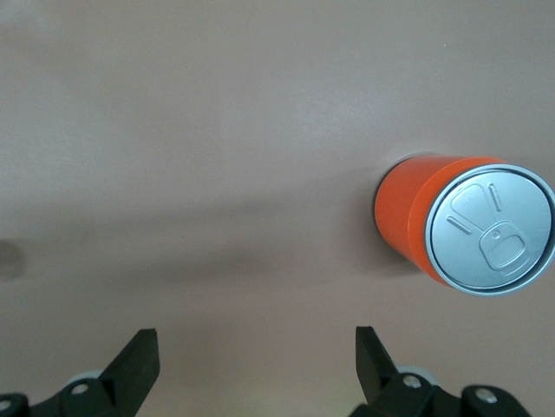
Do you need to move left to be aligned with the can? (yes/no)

No.

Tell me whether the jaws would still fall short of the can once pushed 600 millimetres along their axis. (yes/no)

No.

